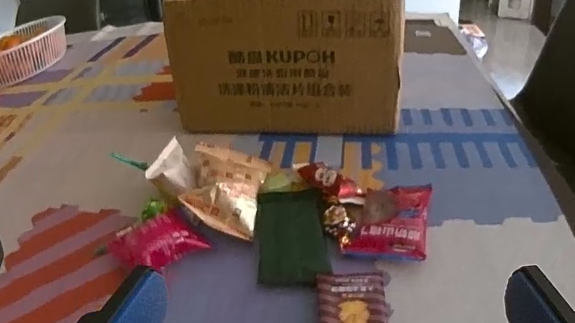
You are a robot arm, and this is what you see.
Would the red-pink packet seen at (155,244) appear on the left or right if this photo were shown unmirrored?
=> Left.
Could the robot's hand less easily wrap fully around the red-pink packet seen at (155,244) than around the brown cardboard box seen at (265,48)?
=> No.
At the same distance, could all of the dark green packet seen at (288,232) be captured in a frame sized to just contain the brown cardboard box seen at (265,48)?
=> Yes.
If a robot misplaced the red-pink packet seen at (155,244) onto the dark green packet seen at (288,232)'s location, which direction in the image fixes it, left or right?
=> Left.
